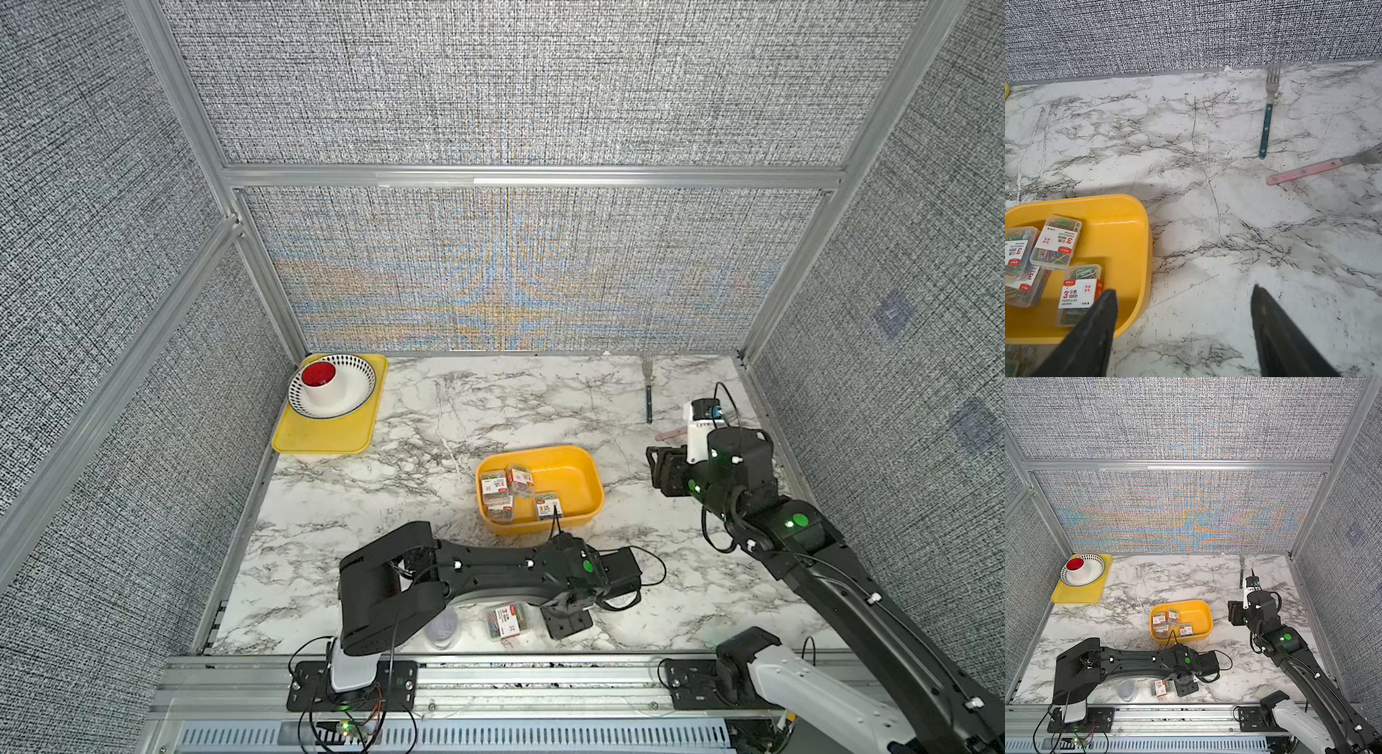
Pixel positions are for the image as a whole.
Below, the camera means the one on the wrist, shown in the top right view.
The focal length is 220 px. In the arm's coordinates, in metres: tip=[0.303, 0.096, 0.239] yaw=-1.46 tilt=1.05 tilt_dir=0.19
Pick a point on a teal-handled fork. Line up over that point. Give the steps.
Teal-handled fork: at (1266, 128)
Going straight down, the gripper lands at: (1212, 323)
Offset right in the image ≈ 0.118 m
Offset up in the image ≈ 0.286 m
Image right, in the arm's axes = (cos(yaw), sin(yaw)) = (cos(-1.46), sin(-1.46)) = (0.111, -0.994)
Image up, in the arm's axes = (-sin(yaw), cos(yaw)) = (0.994, 0.111)
Move = offset right · image right + offset up · image up = 0.118 · (0.111, -0.994) + 0.286 · (0.994, 0.111) = (0.297, -0.086) m
Goal = tip + move = (0.303, 0.096) + (0.297, -0.086) = (0.600, 0.010) m
Distance to move = √(0.297² + (-0.086)²) = 0.309 m
Lined up before moving (within 0.02 m)? 0.309 ≥ 0.02, so no
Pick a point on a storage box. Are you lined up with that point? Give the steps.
Storage box: at (1115, 231)
Going straight down, the gripper lands at: (1212, 323)
Offset right in the image ≈ -0.149 m
Offset up in the image ≈ 0.119 m
Image right, in the arm's axes = (cos(yaw), sin(yaw)) = (cos(-1.46), sin(-1.46)) = (0.111, -0.994)
Image up, in the arm's axes = (-sin(yaw), cos(yaw)) = (0.994, 0.111)
Move = offset right · image right + offset up · image up = -0.149 · (0.111, -0.994) + 0.119 · (0.994, 0.111) = (0.102, 0.161) m
Goal = tip + move = (0.303, 0.096) + (0.102, 0.161) = (0.405, 0.257) m
Distance to move = √(0.102² + 0.161²) = 0.191 m
Lined up (within 0.02 m)? 0.191 ≥ 0.02, so no
